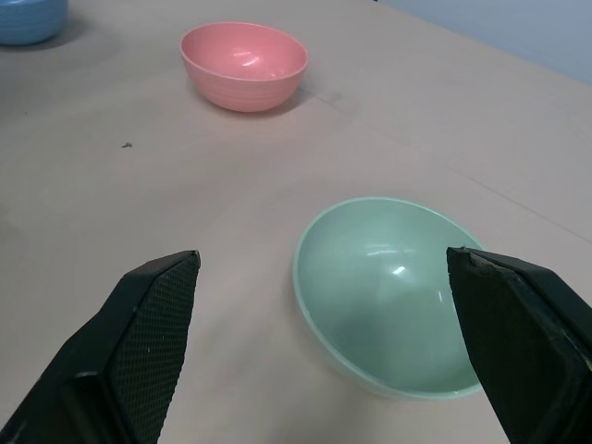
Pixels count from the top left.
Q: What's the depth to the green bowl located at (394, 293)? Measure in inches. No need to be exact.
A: Roughly 10 inches
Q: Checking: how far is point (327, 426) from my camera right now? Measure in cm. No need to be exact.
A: Roughly 20 centimetres
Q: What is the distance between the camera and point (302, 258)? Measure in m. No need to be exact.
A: Roughly 0.23 metres
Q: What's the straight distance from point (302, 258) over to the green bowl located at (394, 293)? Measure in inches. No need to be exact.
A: Roughly 3 inches
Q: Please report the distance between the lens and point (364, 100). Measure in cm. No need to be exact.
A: Roughly 45 centimetres
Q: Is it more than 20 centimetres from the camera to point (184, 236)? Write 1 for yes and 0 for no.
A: 1
